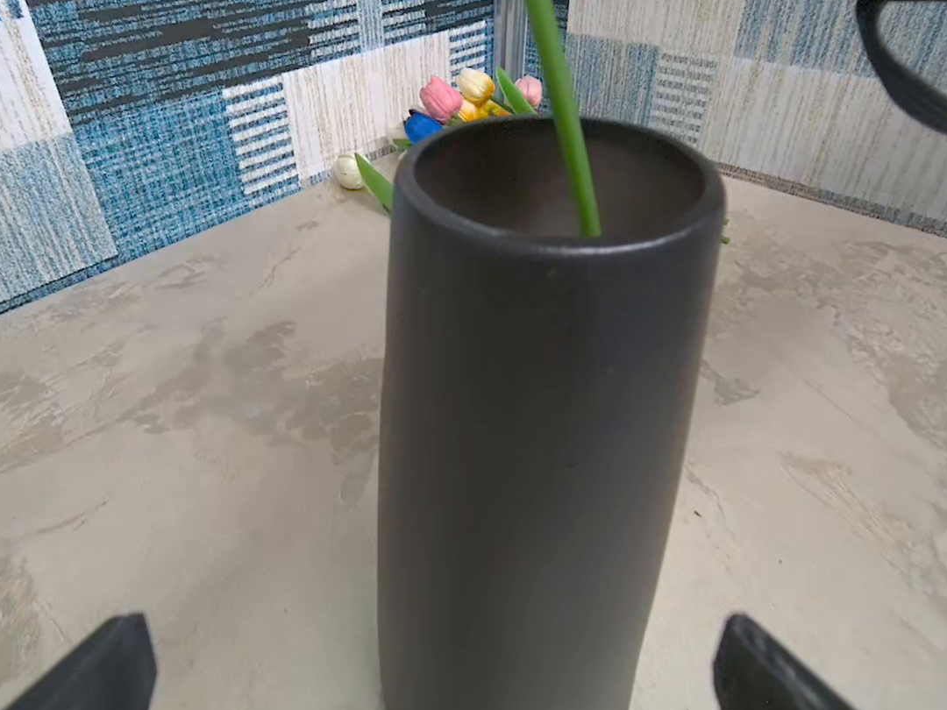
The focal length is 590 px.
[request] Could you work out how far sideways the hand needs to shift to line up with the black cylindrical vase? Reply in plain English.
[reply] The left/right displacement of the black cylindrical vase relative to the tool tip is 0.9 inches to the right.
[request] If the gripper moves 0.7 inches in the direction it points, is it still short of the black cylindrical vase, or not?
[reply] Yes.
